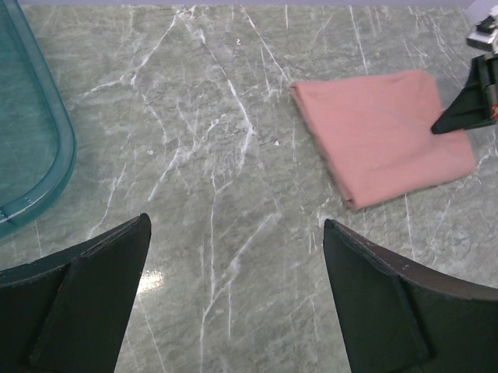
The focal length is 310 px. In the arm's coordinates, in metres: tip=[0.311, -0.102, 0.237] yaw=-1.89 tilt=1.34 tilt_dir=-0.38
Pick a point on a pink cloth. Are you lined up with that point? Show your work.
Pink cloth: pixel (370, 122)
Spot straight below the gripper: (197, 286)
Gap right in the picture ≈ 0.252 m
Gap up in the picture ≈ 0.259 m
Picture right, in the arm's axes = (cos(yaw), sin(yaw)) = (cos(-1.89), sin(-1.89)) = (-0.314, -0.949)
Picture up, in the arm's axes = (-sin(yaw), cos(yaw)) = (0.949, -0.314)
Move = gap right · picture right + gap up · picture up = 0.252 · (-0.314, -0.949) + 0.259 · (0.949, -0.314) = (0.167, -0.320) m
Goal = tip + move = (0.311, -0.102) + (0.167, -0.320) = (0.478, -0.422) m
Distance to move = √(0.167² + (-0.320)²) = 0.361 m
Lined up (within 0.02 m)? 0.361 ≥ 0.02, so no
